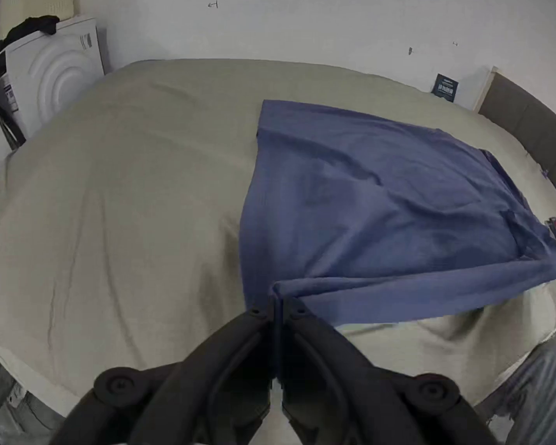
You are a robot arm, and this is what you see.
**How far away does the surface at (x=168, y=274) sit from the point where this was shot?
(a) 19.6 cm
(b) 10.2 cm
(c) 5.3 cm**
(a) 19.6 cm

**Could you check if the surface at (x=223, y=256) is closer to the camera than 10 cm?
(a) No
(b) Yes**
(a) No

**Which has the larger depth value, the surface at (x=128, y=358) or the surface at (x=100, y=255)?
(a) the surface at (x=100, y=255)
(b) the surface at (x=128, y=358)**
(a) the surface at (x=100, y=255)

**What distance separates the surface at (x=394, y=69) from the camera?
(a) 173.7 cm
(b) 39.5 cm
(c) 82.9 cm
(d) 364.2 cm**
(c) 82.9 cm

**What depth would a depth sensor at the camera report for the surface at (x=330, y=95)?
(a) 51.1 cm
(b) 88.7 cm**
(a) 51.1 cm

